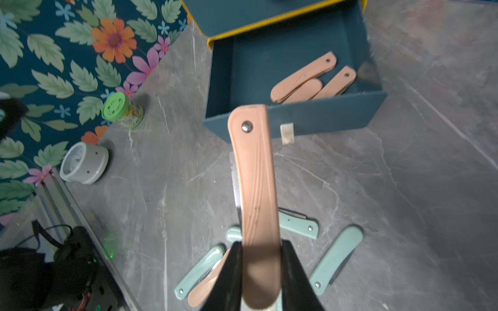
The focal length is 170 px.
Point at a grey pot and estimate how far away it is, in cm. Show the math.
Pixel: (83, 162)
Endpoints: (63, 159), (106, 168)
Size in pixels = √((106 − 63)² + (168 − 159)²) = 44 px
Actual size ≈ 9.5 cm
Distance from the camera = focal length × actual size ÷ size in pixels = 170 × 9.5 ÷ 44 = 36.7 cm
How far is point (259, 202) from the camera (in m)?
0.09
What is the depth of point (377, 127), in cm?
27.7
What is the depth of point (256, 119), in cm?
8.9
